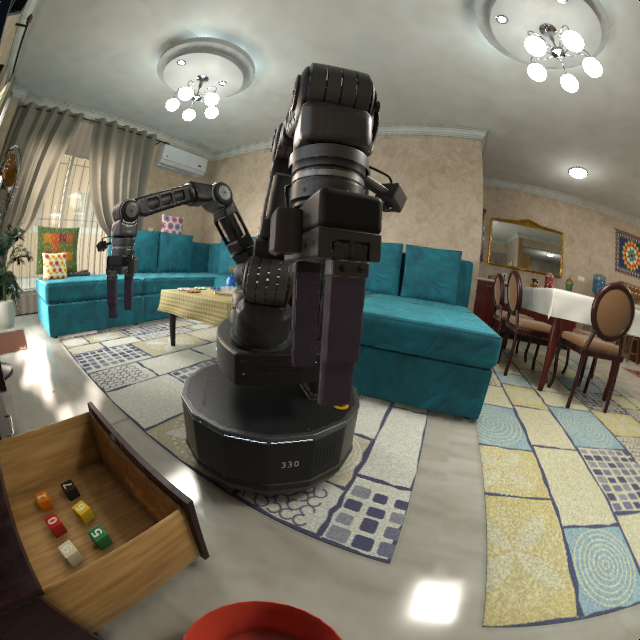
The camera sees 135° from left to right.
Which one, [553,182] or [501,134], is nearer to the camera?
[501,134]

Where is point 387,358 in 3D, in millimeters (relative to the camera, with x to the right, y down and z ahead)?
(338, 193, 1325)

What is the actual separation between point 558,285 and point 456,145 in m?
3.045

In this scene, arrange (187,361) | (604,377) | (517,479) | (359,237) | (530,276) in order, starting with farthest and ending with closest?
1. (530,276)
2. (604,377)
3. (187,361)
4. (517,479)
5. (359,237)

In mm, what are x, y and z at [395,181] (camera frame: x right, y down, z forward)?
(944, -1731, 3012)

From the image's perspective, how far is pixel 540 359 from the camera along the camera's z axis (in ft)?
8.091

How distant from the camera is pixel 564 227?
3.230m

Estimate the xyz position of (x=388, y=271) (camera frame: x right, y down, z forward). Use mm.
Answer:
(732, -518, 2815)

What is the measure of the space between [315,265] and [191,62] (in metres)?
2.779

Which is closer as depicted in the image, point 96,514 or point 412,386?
point 96,514

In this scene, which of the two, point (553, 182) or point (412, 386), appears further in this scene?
point (553, 182)

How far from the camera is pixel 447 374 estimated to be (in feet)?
3.939

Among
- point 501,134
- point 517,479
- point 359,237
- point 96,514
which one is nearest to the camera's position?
point 359,237

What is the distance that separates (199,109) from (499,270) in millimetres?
5213

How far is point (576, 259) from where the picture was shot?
10.509 feet

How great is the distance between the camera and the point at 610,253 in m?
2.809

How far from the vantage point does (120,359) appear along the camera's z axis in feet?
4.698

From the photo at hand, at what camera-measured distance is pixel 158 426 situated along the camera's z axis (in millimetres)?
892

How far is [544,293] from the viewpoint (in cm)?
152.3

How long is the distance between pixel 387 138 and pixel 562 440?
3653 mm

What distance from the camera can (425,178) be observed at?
9.339 feet

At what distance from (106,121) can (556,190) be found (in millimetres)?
7078

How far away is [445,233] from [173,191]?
298.2cm
